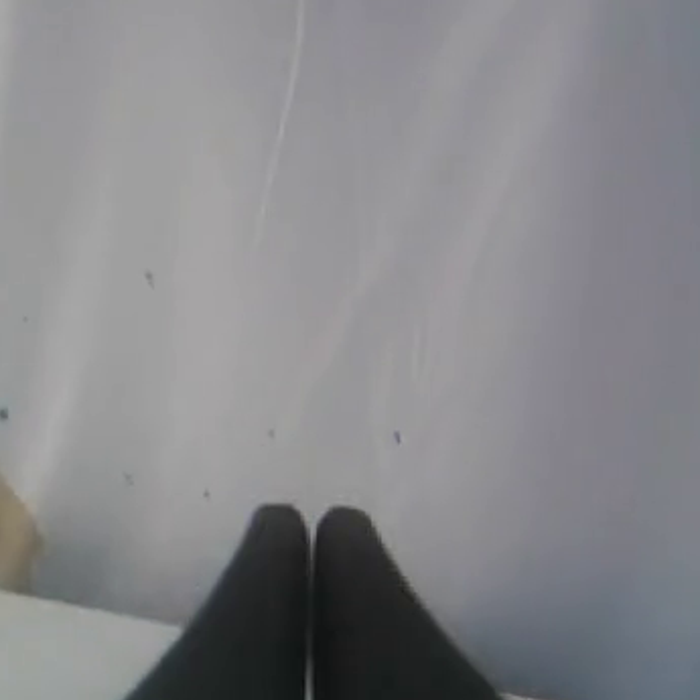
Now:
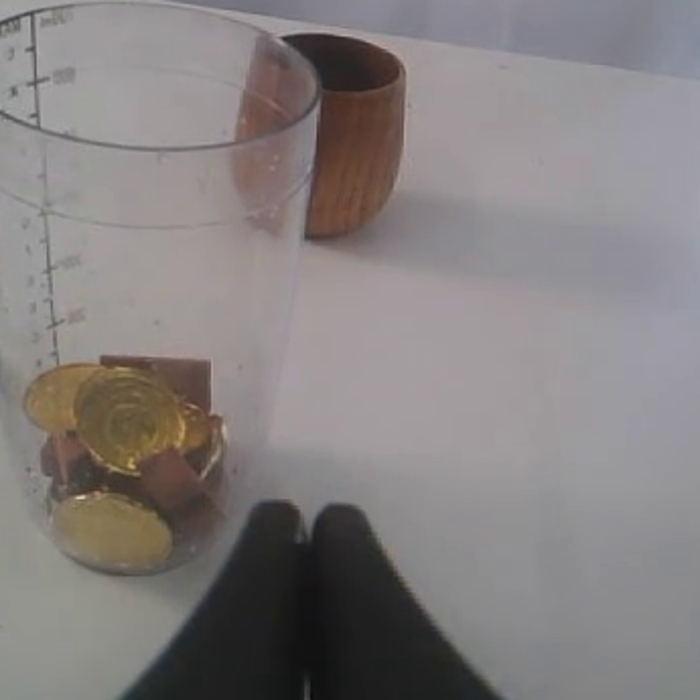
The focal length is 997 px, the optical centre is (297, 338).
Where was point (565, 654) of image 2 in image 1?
out of view
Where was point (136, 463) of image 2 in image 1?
out of view
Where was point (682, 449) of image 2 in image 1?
out of view
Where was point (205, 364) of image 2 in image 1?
out of view
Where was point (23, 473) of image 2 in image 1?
out of view
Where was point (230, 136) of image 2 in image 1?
out of view
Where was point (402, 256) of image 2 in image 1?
out of view
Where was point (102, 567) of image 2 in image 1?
out of view
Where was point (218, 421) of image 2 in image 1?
out of view
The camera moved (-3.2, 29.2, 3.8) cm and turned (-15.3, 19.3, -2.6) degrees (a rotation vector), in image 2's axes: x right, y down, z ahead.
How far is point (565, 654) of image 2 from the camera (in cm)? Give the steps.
Match in image 1: out of view, so can't triangulate
Estimated depth ≈ 31.1 cm
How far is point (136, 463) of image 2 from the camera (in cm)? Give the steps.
Match in image 1: out of view, so can't triangulate
Estimated depth ≈ 27.8 cm
